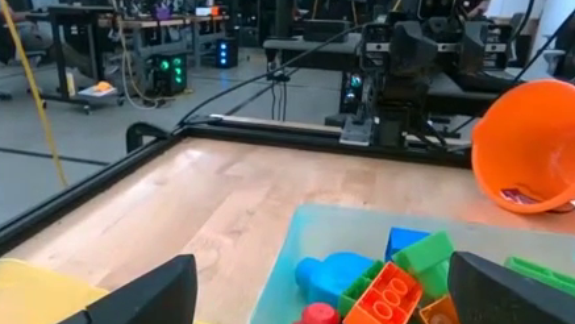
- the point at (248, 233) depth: 467 mm.
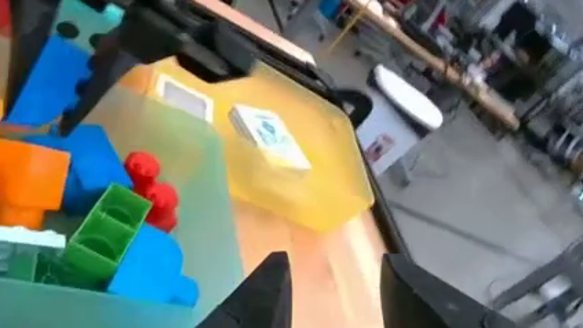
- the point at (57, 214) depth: 306 mm.
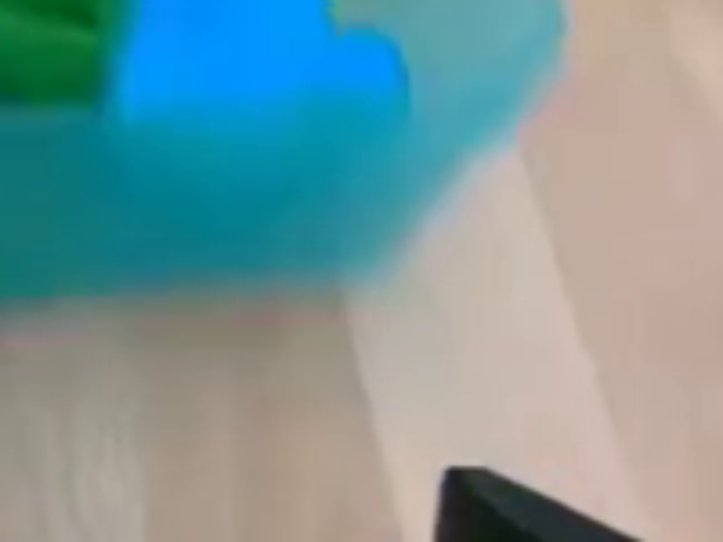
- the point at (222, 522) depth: 211 mm.
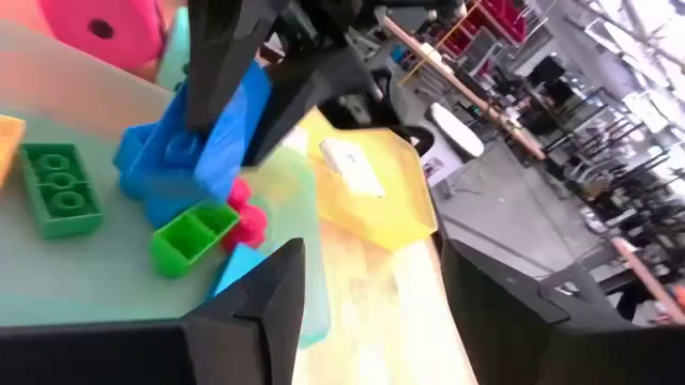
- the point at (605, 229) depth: 4657 mm.
